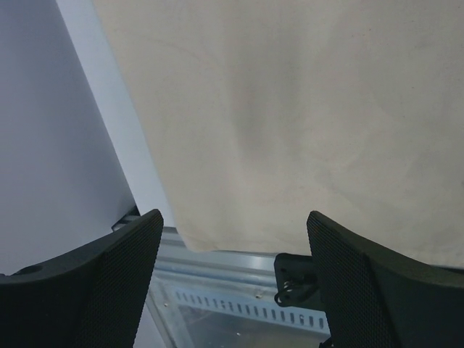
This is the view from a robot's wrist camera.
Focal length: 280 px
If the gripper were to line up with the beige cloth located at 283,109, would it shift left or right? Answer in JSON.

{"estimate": "right"}

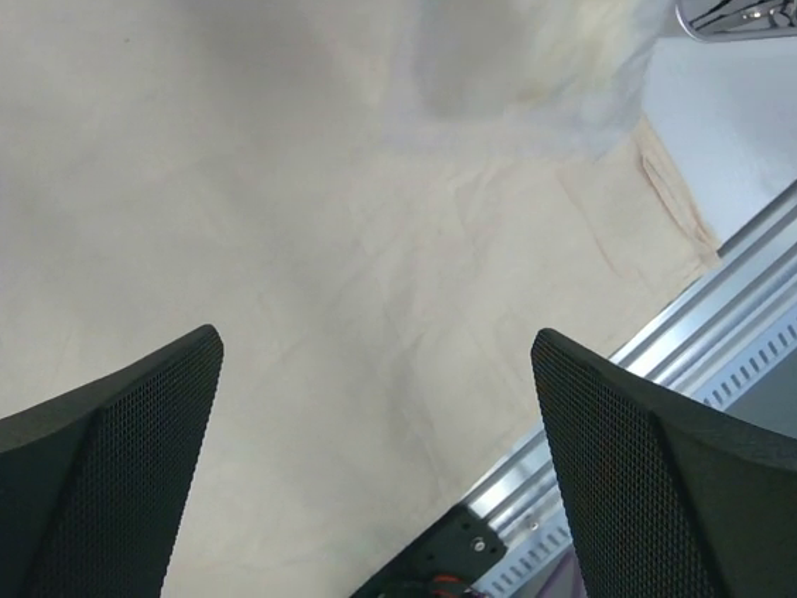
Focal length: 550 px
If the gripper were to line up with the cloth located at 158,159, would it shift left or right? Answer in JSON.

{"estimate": "left"}

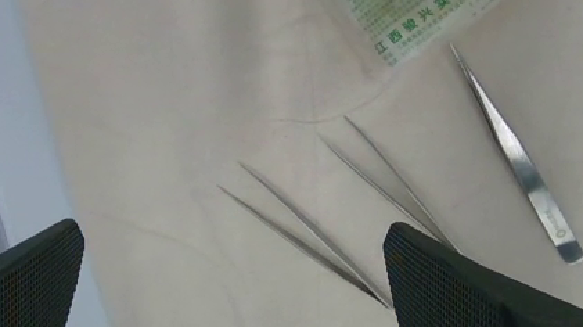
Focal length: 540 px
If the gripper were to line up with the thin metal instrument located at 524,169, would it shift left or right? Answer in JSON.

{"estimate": "right"}

